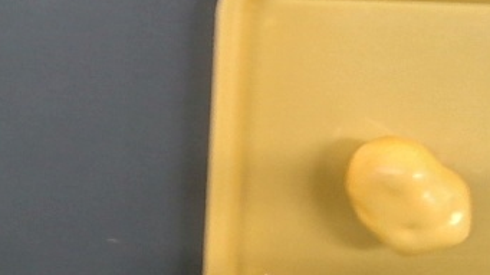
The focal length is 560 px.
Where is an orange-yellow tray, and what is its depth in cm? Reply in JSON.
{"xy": [223, 160], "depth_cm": 37.8}
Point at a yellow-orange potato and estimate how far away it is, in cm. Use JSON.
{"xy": [407, 195], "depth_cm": 35.2}
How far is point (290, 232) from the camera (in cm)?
41.6
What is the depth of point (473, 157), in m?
0.397
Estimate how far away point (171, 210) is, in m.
0.417
